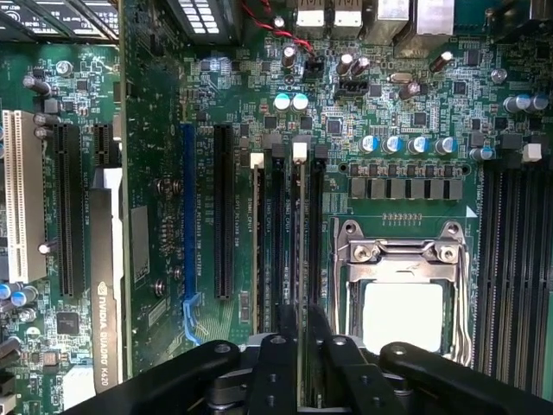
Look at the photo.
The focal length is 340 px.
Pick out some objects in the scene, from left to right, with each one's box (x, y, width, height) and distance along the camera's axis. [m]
green motherboard: [0, 0, 553, 414], 0.181 m
red cable: [242, 0, 73, 55], 0.153 m

